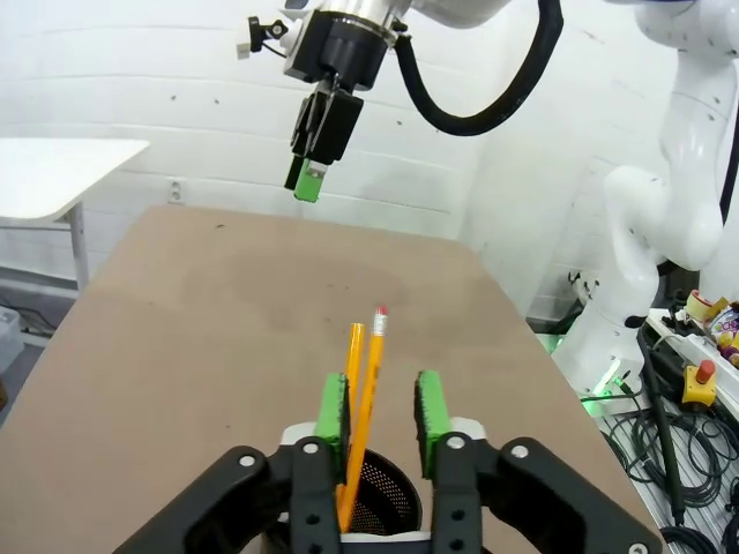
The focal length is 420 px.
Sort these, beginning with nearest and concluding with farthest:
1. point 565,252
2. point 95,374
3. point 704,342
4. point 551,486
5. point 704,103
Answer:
1. point 551,486
2. point 95,374
3. point 704,103
4. point 704,342
5. point 565,252

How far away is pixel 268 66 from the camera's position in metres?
1.367

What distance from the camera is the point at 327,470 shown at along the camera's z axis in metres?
0.094

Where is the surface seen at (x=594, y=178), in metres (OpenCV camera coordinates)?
(1.054, -0.487, 1.722)

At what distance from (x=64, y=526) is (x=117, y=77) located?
1624mm

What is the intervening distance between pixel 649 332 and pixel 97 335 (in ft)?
3.702

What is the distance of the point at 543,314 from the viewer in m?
2.097

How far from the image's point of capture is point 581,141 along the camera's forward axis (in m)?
1.612

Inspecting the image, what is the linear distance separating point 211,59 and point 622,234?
1.439 m

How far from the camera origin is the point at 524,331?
0.551 m

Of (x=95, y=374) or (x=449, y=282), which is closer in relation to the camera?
(x=95, y=374)

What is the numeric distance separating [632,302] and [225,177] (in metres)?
1.458

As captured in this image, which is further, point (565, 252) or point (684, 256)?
point (565, 252)

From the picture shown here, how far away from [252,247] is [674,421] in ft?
2.725

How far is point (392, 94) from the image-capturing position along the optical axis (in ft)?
4.789

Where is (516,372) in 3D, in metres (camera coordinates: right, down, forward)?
(0.175, 0.107, 0.468)

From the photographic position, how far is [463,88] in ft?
4.826

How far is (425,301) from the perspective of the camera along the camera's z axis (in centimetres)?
56.9

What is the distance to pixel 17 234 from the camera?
1.497 metres

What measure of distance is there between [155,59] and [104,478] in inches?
60.76

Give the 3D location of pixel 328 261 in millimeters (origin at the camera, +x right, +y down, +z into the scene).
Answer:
(-59, -31, 610)

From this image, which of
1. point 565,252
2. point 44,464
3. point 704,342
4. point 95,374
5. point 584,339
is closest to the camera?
point 44,464

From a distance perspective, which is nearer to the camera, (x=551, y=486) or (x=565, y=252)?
(x=551, y=486)
